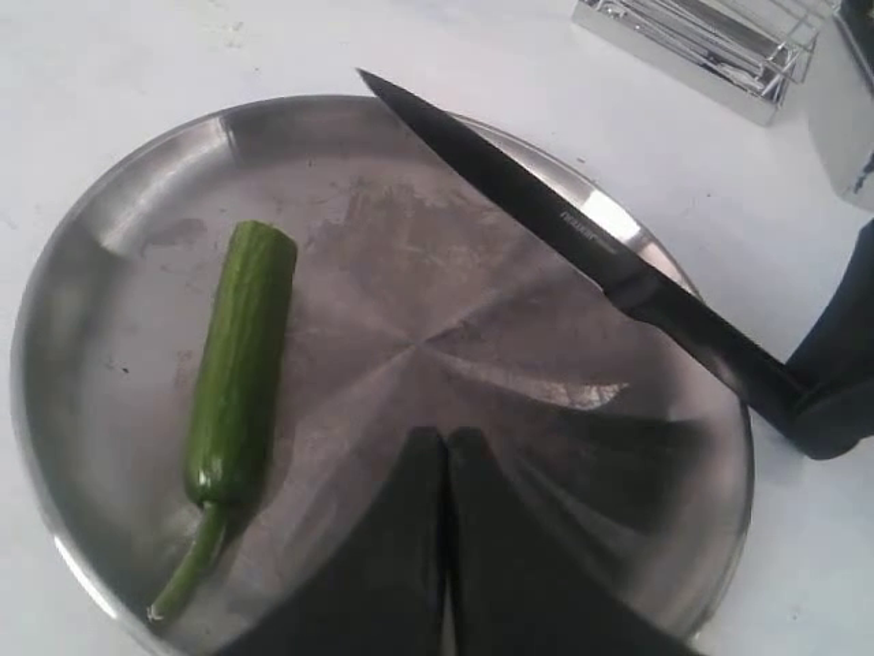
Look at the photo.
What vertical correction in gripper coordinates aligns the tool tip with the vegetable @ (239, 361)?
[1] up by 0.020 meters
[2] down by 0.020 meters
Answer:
2
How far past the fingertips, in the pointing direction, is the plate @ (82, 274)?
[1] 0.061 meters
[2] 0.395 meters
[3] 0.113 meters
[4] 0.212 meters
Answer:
3
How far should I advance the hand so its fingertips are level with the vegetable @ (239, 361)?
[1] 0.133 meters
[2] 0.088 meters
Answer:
2
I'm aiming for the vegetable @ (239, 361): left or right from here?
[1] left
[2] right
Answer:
1
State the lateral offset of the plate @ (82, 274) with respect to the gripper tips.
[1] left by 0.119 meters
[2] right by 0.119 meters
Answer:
1
